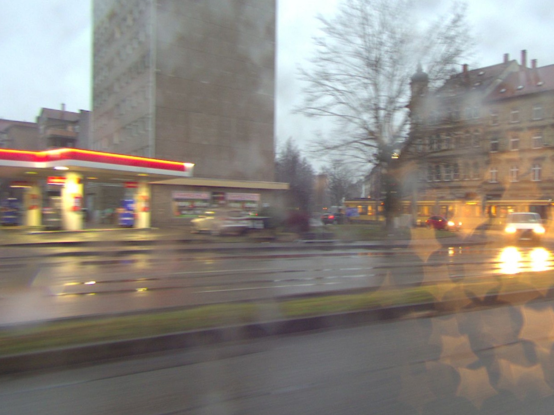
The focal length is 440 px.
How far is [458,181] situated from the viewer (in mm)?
59459

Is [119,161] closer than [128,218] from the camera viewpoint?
Yes

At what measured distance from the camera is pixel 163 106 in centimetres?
4001

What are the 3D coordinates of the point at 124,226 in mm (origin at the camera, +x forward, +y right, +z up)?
(30414, -10099, -1233)

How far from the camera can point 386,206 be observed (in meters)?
27.6

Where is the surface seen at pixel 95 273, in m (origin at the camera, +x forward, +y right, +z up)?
(10.54, -4.15, -1.46)

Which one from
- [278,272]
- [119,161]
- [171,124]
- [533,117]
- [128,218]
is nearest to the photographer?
[278,272]

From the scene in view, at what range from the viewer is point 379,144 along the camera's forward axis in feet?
89.5

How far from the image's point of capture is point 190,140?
41.3 m

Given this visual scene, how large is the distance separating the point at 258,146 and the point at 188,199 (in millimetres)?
9061

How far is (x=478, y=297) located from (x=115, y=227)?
26.8 metres

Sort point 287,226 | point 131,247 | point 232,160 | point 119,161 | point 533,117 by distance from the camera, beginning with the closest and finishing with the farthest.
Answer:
point 131,247
point 287,226
point 119,161
point 232,160
point 533,117

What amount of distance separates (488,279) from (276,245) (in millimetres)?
13869

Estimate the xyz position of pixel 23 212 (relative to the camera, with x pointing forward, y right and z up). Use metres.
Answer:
(33.13, -18.03, -0.36)

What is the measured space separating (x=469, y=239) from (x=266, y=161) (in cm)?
2461

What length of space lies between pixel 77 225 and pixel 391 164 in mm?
19816

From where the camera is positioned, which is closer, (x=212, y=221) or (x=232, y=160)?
(x=212, y=221)

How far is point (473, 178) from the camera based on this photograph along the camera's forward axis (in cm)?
5814

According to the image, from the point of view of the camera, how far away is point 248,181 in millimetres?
44255

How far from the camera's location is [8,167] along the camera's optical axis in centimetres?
2923

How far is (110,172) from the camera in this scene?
31.8 m

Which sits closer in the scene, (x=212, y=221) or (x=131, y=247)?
(x=131, y=247)

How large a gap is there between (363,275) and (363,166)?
75.9ft
